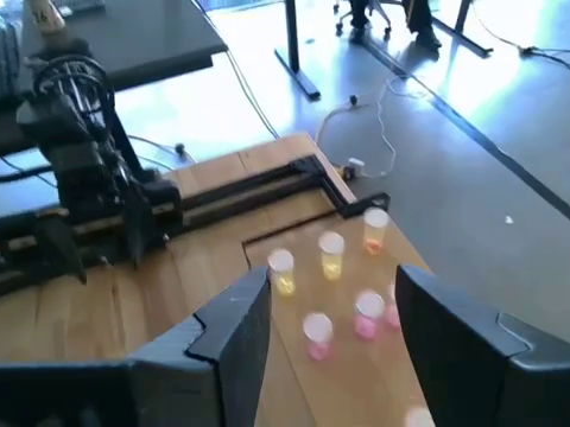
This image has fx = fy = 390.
<question>Is the point at (394, 74) nearer the camera than the point at (410, 189), or is it the reverse? Format: JSON</question>
<answer>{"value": "point at (410, 189)"}</answer>
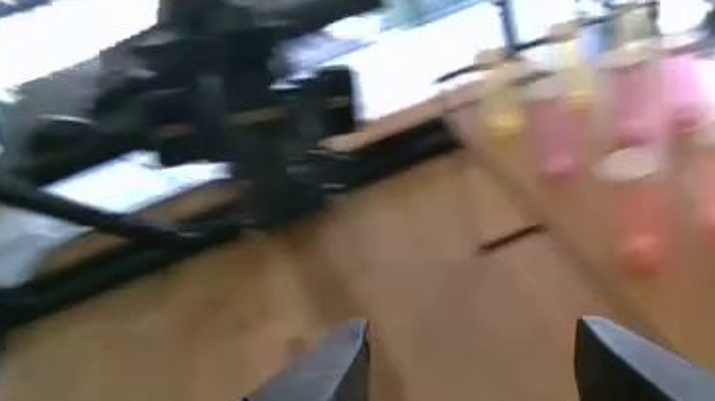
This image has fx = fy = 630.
<question>Is the point at (373, 394) nearer the camera than the point at (123, 318), or is it the reverse? Format: JSON</question>
<answer>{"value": "point at (373, 394)"}</answer>
